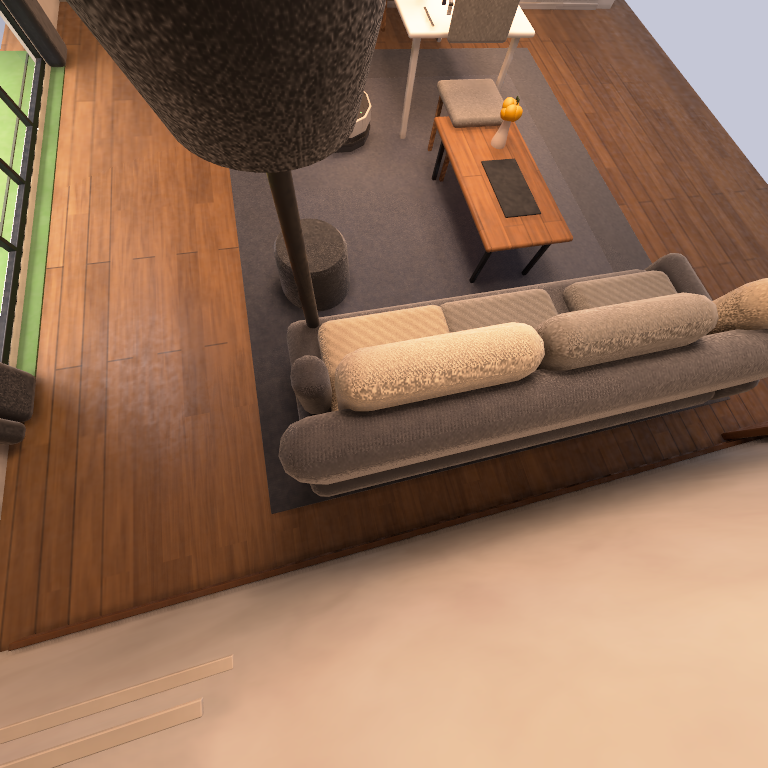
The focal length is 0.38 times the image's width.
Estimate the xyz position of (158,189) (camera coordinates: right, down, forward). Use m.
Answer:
(-1.707, -1.472, 2.371)

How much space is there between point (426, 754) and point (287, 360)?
73.65 inches

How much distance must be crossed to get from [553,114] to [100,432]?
4632 millimetres

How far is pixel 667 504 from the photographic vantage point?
3.889 ft

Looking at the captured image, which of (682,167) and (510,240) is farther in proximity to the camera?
(682,167)

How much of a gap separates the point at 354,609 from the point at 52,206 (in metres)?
3.257

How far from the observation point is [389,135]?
9.117ft

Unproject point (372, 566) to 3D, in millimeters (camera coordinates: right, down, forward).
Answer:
(-49, 782, 1342)

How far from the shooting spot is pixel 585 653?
501 millimetres

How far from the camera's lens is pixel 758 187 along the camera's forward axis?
3.110m

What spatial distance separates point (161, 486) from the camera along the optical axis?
5.706 feet

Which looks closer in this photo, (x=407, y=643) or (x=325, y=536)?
(x=407, y=643)

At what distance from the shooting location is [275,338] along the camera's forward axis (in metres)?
2.064

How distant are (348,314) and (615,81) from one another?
14.287 feet

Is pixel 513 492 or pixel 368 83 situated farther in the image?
pixel 368 83

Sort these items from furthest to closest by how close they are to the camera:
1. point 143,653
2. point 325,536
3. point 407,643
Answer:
point 325,536
point 143,653
point 407,643

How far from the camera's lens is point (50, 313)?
6.512ft

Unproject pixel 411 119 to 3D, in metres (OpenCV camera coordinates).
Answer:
(0.252, -2.428, 2.875)

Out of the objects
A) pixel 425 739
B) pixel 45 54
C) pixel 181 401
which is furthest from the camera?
pixel 45 54

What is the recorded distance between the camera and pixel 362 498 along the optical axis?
1825 mm

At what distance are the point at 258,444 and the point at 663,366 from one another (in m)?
1.913

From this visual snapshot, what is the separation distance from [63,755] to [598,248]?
11.467 ft

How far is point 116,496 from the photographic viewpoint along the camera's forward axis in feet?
5.583
